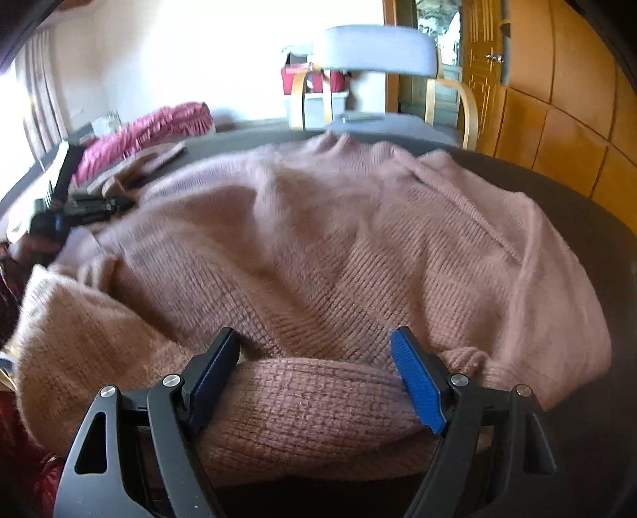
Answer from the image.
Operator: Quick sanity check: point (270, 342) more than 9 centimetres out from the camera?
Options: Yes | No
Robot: Yes
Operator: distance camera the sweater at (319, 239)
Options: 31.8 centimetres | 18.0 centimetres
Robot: 18.0 centimetres
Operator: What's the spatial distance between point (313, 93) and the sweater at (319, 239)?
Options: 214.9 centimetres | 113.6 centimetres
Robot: 214.9 centimetres
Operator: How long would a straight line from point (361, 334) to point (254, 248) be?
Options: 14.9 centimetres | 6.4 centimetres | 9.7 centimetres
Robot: 9.7 centimetres
